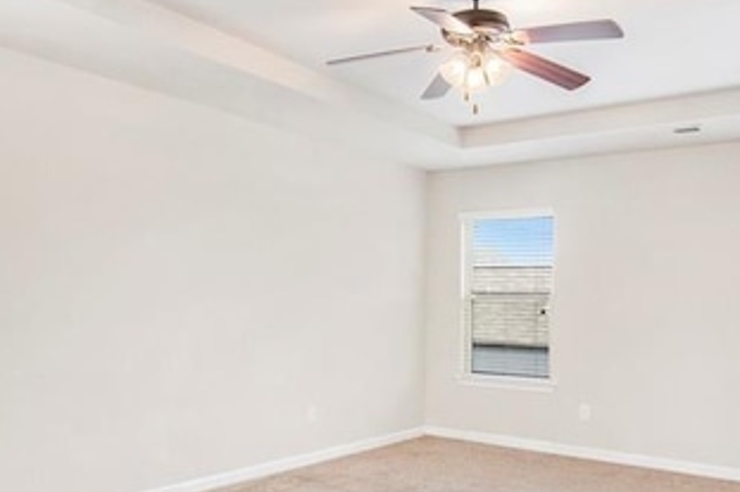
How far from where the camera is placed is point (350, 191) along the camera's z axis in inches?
250

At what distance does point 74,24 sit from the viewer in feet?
12.1

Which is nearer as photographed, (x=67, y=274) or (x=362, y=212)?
(x=67, y=274)

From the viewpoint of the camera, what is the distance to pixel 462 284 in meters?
7.03

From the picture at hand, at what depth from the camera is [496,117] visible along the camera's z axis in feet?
19.5

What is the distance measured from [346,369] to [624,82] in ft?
9.89

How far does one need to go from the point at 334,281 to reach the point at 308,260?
1.17 ft

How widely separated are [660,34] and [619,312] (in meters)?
2.62

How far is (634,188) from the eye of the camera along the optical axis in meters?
6.15

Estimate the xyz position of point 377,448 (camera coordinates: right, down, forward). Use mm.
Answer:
(60, 1729, 6416)

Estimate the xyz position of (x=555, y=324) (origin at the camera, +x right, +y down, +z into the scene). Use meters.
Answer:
(1.56, 0.67, 6.44)

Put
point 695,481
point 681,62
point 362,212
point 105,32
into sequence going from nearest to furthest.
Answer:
point 105,32, point 681,62, point 695,481, point 362,212

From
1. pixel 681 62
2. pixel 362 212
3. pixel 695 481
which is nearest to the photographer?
pixel 681 62

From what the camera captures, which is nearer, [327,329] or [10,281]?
[10,281]

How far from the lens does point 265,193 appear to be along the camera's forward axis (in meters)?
5.55

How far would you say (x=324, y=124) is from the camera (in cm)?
551

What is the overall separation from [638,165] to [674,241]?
0.68 m

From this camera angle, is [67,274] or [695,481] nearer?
[67,274]

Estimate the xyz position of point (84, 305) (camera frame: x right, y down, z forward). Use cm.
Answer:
(-163, 35, 437)

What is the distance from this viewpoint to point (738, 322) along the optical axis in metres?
5.61

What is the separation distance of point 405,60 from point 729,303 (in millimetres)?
3045

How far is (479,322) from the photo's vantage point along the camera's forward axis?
6979mm

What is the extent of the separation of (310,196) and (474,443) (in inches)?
104
